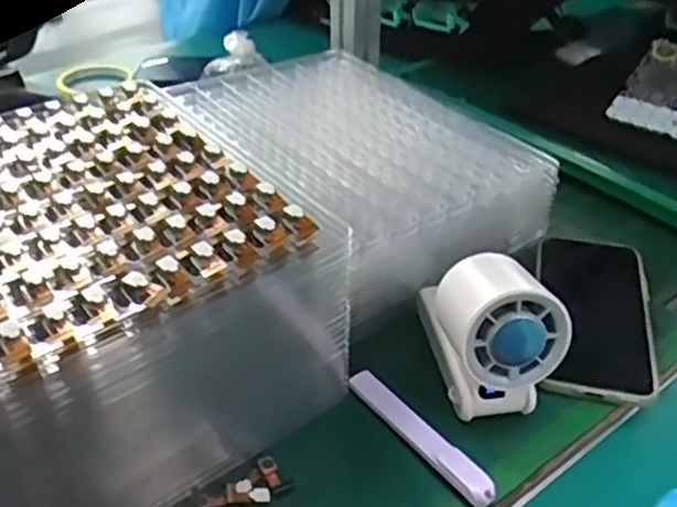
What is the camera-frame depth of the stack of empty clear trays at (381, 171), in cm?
59.3
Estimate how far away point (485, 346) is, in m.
0.38
